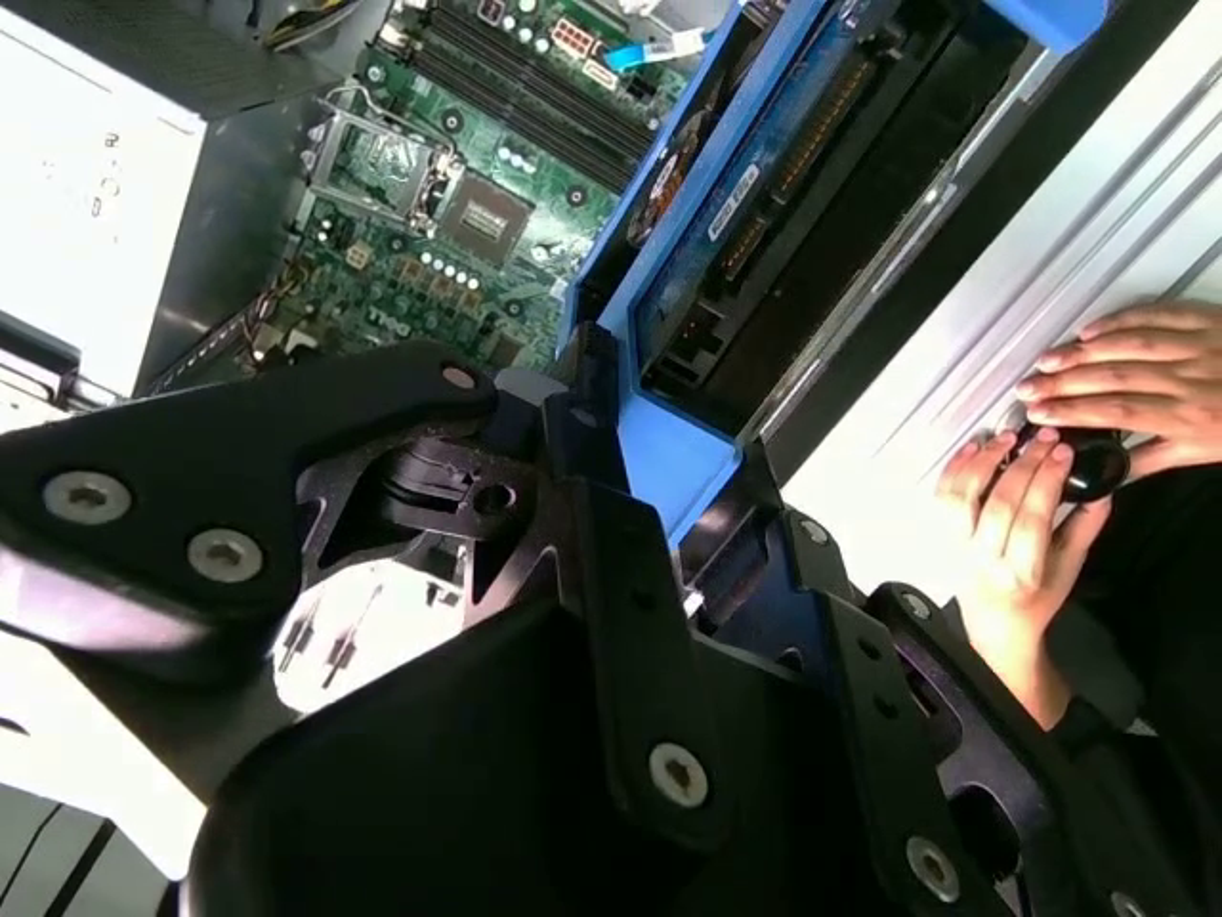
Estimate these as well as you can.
Need to know the nearer one: the white sticker at pixel <745, 186> or the processor chip at pixel <485, 220>.
Answer: Between the white sticker at pixel <745, 186> and the processor chip at pixel <485, 220>, the lens is nearest to the white sticker.
need width of the processor chip at pixel <485, 220>
Answer: The processor chip at pixel <485, 220> is approximately 4.1 cm in width.
